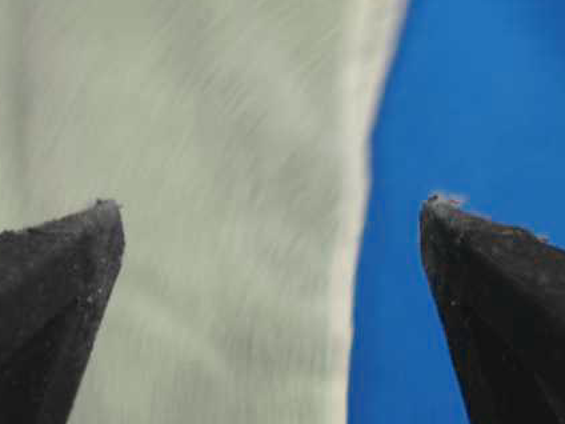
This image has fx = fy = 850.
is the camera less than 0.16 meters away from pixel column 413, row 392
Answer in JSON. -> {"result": false}
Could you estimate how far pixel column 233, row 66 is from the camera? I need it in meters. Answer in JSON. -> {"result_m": 0.289}
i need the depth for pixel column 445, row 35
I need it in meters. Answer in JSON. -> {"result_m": 0.284}
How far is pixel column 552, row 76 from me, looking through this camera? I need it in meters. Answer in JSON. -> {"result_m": 0.279}
